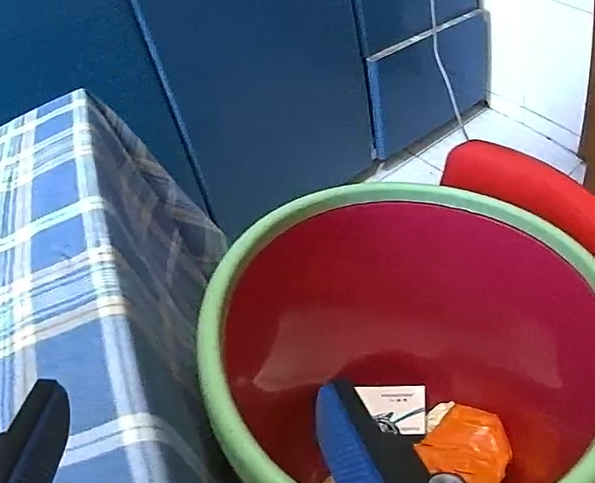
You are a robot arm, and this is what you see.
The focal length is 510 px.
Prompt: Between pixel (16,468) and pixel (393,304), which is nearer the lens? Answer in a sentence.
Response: Of pixel (393,304) and pixel (16,468), the one in front from the camera's view is pixel (16,468).

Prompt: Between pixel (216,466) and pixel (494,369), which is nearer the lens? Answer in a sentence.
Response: Of pixel (494,369) and pixel (216,466), the one in front from the camera's view is pixel (216,466).

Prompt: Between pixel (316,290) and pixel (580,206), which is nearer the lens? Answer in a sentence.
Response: Of pixel (580,206) and pixel (316,290), the one in front from the camera's view is pixel (580,206).

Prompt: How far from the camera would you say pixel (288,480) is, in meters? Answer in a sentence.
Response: The camera depth at pixel (288,480) is 0.201 meters.

